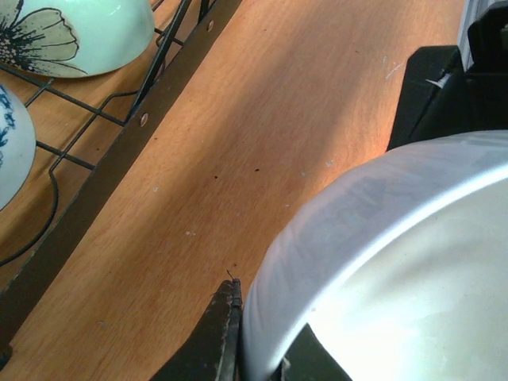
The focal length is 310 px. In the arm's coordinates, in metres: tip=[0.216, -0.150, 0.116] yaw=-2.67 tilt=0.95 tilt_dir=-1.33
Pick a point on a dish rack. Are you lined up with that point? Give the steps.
Dish rack: at (51, 245)
Going straight down, the gripper lands at: (253, 298)
Offset right in the picture ≈ -0.074 m
Offset up in the picture ≈ 0.024 m
Picture right, in the arm's axes = (cos(yaw), sin(yaw)) = (cos(-2.67), sin(-2.67)) = (-0.891, -0.454)
Picture up, in the arm's axes = (-sin(yaw), cos(yaw)) = (0.454, -0.891)
Move = offset right × picture right + offset up × picture up = -0.074 × (-0.891, -0.454) + 0.024 × (0.454, -0.891) = (0.077, 0.012) m
Target = tip + move = (0.216, -0.150) + (0.077, 0.012) = (0.293, -0.138) m
Distance to move = √(0.077² + 0.012²) = 0.078 m
Lined up (within 0.02 m)? 0.078 ≥ 0.02, so no
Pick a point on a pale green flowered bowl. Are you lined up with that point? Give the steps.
Pale green flowered bowl: at (64, 39)
Going straight down, the gripper lands at: (253, 298)
Offset right in the picture ≈ -0.101 m
Offset up in the picture ≈ 0.146 m
Picture right, in the arm's axes = (cos(yaw), sin(yaw)) = (cos(-2.67), sin(-2.67)) = (-0.891, -0.454)
Picture up, in the arm's axes = (-sin(yaw), cos(yaw)) = (0.454, -0.891)
Move = offset right × picture right + offset up × picture up = -0.101 × (-0.891, -0.454) + 0.146 × (0.454, -0.891) = (0.156, -0.084) m
Target = tip + move = (0.216, -0.150) + (0.156, -0.084) = (0.372, -0.234) m
Distance to move = √(0.156² + (-0.084)²) = 0.177 m
Lined up (within 0.02 m)? 0.177 ≥ 0.02, so no
